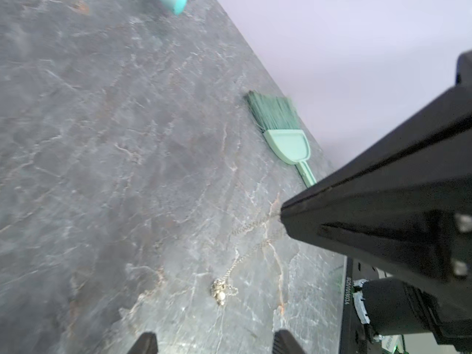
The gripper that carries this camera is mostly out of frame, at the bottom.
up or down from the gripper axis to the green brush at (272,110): up
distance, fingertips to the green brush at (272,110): 358 mm
